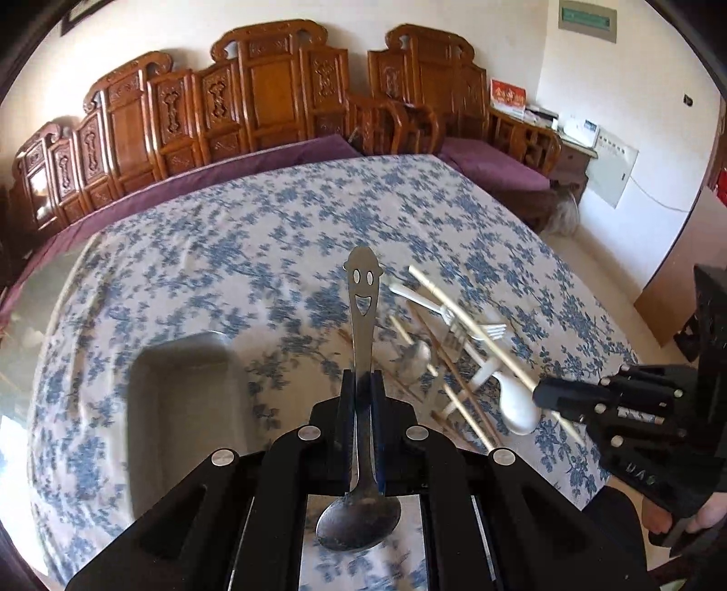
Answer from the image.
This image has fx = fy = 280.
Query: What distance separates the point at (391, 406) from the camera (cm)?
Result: 9.0cm
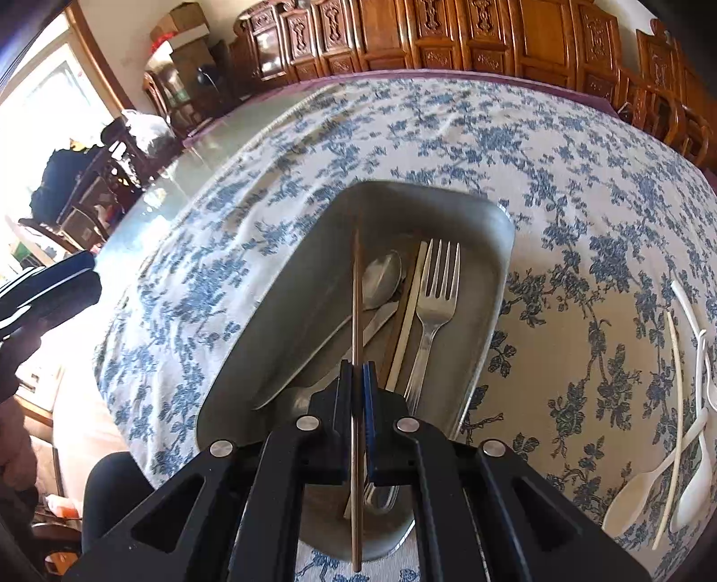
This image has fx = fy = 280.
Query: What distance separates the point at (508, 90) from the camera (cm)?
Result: 36.0cm
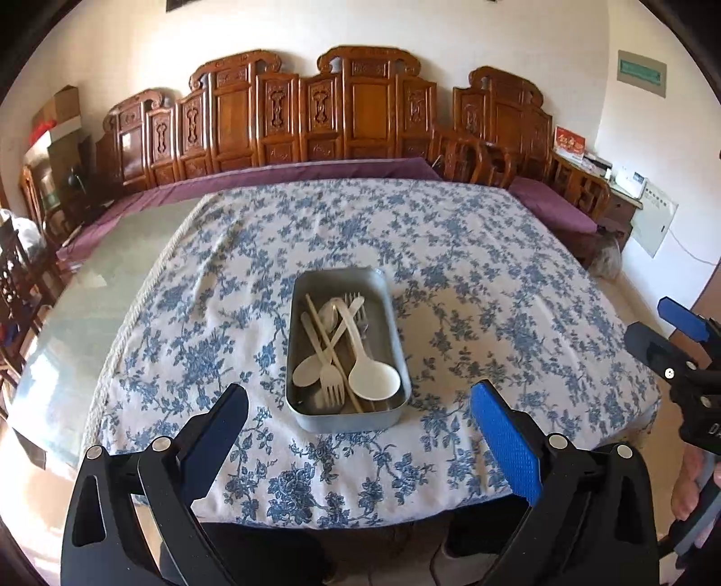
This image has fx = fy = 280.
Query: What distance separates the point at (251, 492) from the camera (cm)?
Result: 22.2cm
